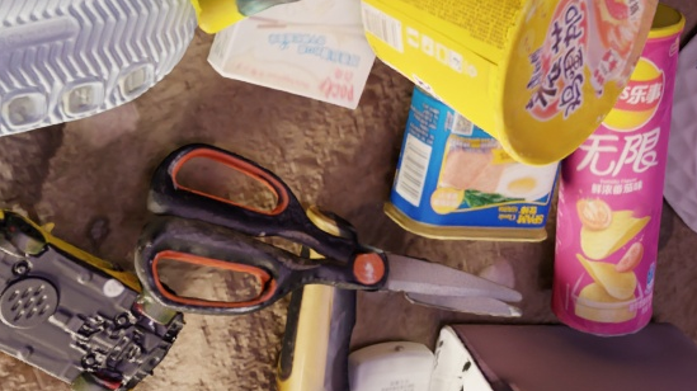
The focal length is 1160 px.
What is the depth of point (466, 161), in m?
0.673
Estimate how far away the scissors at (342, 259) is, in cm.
65.4
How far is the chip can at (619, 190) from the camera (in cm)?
74.7
